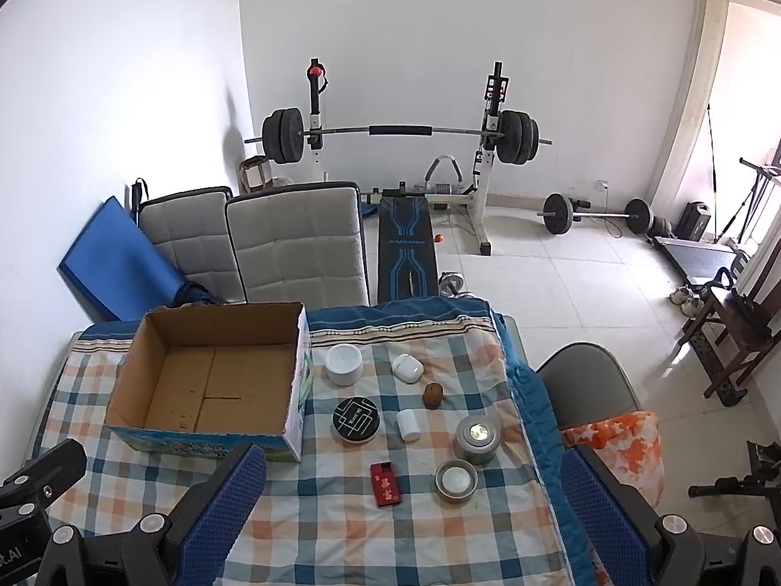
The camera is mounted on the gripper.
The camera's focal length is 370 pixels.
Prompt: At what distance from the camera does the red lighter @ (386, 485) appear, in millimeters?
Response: About 512 mm.

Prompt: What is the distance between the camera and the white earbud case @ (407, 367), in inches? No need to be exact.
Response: Depth: 25 in.

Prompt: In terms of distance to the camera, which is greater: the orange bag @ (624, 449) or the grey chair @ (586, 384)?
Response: The grey chair is the farther one.

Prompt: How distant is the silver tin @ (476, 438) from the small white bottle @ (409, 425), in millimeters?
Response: I get 109 mm.

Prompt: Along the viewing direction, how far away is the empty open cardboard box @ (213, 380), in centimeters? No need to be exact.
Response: The depth is 61 cm.

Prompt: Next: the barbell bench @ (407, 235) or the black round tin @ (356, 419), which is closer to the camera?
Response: The black round tin is closest.

